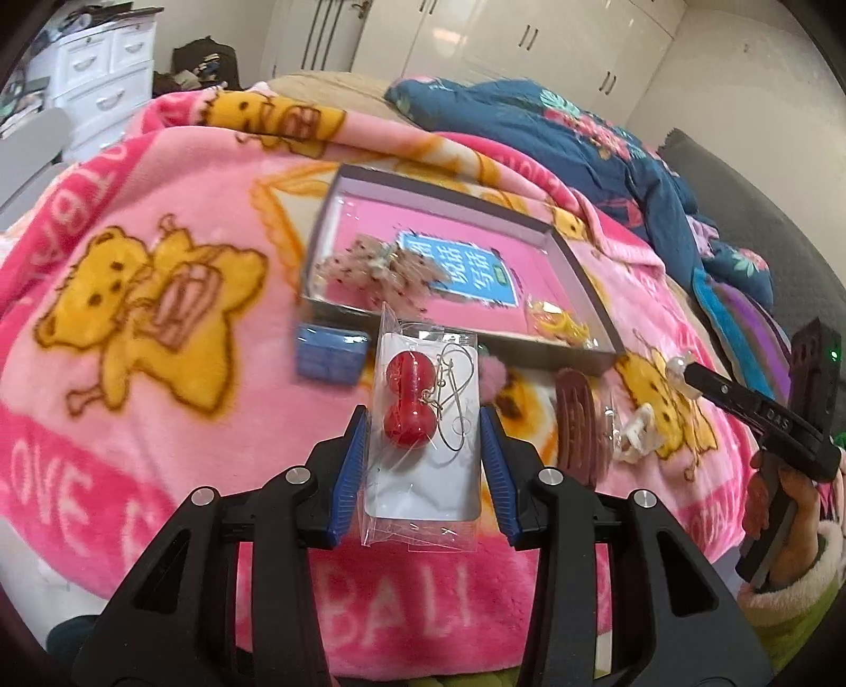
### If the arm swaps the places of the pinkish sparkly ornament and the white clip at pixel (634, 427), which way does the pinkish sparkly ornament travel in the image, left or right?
Right.

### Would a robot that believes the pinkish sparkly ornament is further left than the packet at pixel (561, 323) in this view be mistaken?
No.

